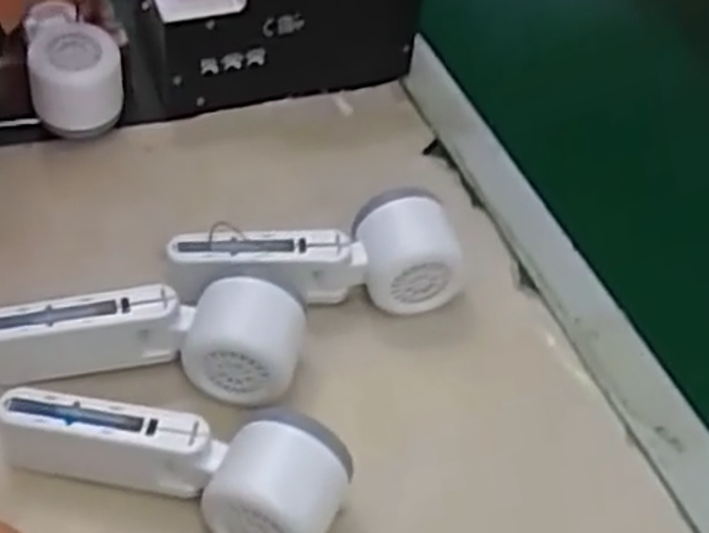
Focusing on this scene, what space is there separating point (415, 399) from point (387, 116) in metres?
0.244

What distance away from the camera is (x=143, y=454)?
17.51 inches

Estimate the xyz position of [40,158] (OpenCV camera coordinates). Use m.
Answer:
(-0.207, -0.071, 0.623)

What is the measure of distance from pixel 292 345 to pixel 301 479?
83mm

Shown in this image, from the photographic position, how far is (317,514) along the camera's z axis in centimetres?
43.0

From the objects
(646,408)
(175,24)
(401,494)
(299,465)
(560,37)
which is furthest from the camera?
(560,37)

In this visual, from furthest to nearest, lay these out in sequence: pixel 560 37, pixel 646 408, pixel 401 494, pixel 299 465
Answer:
pixel 560 37, pixel 646 408, pixel 401 494, pixel 299 465

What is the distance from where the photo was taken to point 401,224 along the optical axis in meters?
0.551

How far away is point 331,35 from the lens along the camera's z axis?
25.90 inches

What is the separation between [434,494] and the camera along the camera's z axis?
48.6 centimetres

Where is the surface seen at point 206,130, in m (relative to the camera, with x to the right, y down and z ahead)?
(-0.103, -0.094, 0.662)

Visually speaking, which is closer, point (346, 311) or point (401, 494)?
point (401, 494)

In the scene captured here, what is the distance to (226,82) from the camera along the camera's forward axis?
65.5 centimetres

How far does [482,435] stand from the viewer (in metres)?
0.511

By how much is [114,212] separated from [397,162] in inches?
7.48

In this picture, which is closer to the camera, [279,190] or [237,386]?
[237,386]

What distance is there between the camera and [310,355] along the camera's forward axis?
531 millimetres

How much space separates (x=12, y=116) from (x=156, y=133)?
9.6 centimetres

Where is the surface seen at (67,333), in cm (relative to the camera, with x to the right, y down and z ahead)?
(-14.8, 3.5, 48.5)

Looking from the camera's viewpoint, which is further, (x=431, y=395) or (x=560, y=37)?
(x=560, y=37)

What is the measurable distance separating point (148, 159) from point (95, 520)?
262mm

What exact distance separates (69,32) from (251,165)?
143 mm

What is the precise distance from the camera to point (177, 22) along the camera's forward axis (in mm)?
613
